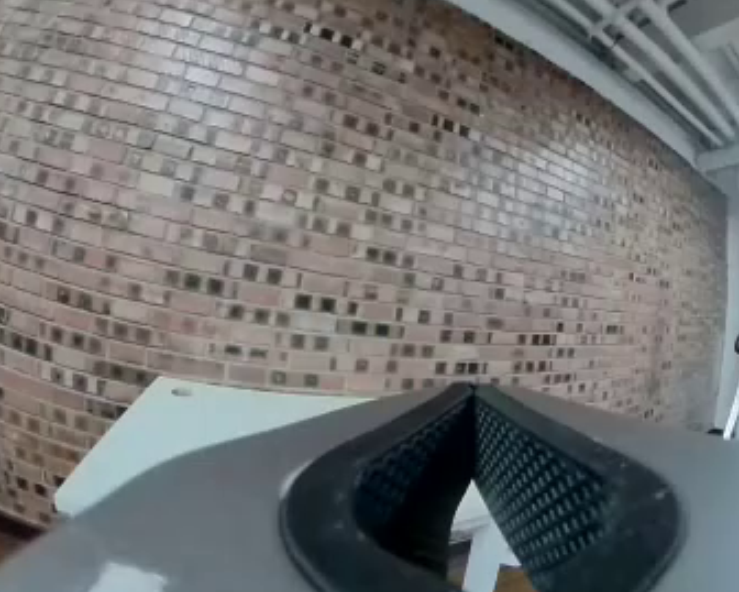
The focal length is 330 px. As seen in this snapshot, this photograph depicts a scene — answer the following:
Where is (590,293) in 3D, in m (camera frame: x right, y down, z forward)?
(1.055, 0.024, 1.380)

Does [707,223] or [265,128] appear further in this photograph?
[707,223]

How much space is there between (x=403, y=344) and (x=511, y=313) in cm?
46.8

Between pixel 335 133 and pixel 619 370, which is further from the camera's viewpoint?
pixel 619 370

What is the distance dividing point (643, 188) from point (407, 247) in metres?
1.61

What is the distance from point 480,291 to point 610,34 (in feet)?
5.10

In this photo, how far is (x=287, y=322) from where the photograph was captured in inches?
41.23

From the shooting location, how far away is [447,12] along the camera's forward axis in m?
1.07

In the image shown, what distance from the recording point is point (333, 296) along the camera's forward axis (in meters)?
1.07

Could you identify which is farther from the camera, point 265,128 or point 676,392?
point 676,392

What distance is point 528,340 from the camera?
1290 mm

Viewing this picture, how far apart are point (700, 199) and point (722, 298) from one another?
1.02 metres

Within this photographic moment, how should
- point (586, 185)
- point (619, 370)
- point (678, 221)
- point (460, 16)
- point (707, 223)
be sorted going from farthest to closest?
point (707, 223)
point (678, 221)
point (619, 370)
point (586, 185)
point (460, 16)

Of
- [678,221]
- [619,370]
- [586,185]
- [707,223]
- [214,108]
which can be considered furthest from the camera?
[707,223]

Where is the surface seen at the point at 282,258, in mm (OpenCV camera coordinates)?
(-264, -108, 1025)

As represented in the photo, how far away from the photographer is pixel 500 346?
4.111 feet

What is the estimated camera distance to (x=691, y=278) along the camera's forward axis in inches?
67.45

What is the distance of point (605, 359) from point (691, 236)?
140.2 centimetres

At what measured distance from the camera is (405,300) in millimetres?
1138

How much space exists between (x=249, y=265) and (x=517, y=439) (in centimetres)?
100.9

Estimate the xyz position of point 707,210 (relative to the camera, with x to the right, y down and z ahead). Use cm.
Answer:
(278.0, -61.4, 178.8)

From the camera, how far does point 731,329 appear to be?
1.96 meters

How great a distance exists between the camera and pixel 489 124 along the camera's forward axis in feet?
3.81
